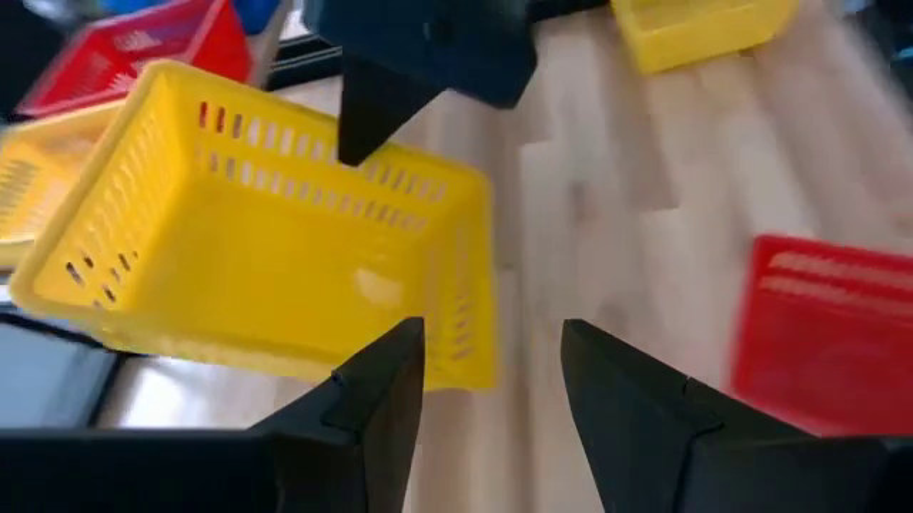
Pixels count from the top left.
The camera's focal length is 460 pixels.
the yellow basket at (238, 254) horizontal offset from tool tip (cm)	left by 12
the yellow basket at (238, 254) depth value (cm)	22
